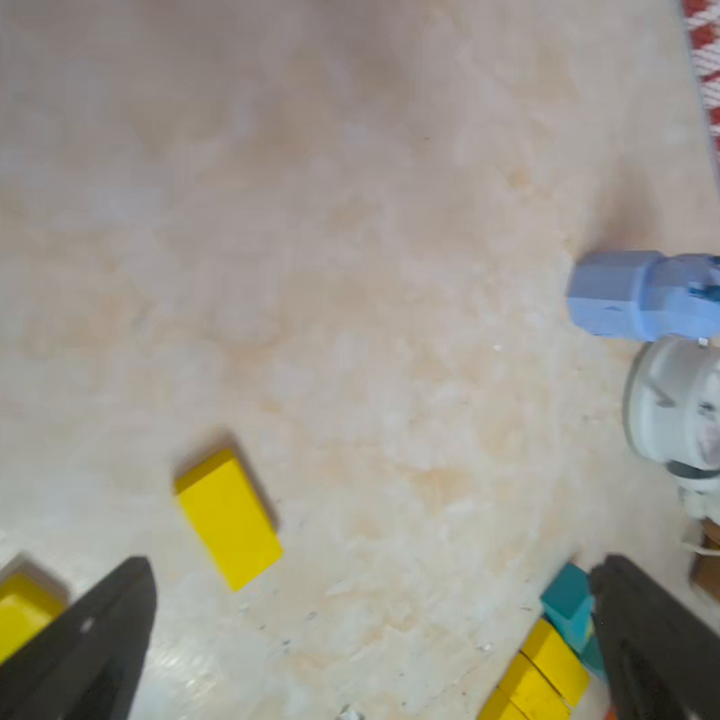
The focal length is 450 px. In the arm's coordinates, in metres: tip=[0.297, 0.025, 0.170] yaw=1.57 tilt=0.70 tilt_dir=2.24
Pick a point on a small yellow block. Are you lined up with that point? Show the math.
Small yellow block: at (216, 492)
Where the gripper would land, going straight down: (201, 421)
Error right in the picture ~ 0.003 m
Error up in the picture ~ -0.030 m
Picture right, in the arm's axes = (cos(yaw), sin(yaw)) = (cos(1.57), sin(1.57)) = (0.001, 1.000)
Picture up, in the arm's axes = (-sin(yaw), cos(yaw)) = (-1.000, 0.001)
Move = error right * picture right + error up * picture up = 0.003 * (0.001, 1.000) + (-0.030) * (-1.000, 0.001) = (0.030, 0.003) m
New position = tip + move = (0.297, 0.025) + (0.030, 0.003) = (0.327, 0.028) m
Distance to move = sqrt(0.030**2 + 0.003**2) = 0.030 m
Lined up (within 0.02 m)? 0.030 >= 0.02, so no
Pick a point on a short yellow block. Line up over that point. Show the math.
Short yellow block: at (524, 684)
Where the gripper would land, going straight down: (201, 421)
Error right in the picture ~ 0.235 m
Error up in the picture ~ -0.230 m
Picture right, in the arm's axes = (cos(yaw), sin(yaw)) = (cos(1.57), sin(1.57)) = (0.001, 1.000)
Picture up, in the arm's axes = (-sin(yaw), cos(yaw)) = (-1.000, 0.001)
Move = error right * picture right + error up * picture up = 0.235 * (0.001, 1.000) + (-0.230) * (-1.000, 0.001) = (0.230, 0.235) m
New position = tip + move = (0.297, 0.025) + (0.230, 0.235) = (0.527, 0.260) m
Distance to move = sqrt(0.230**2 + 0.235**2) = 0.329 m
Lined up already (within 0.02 m)? 0.329 >= 0.02, so no
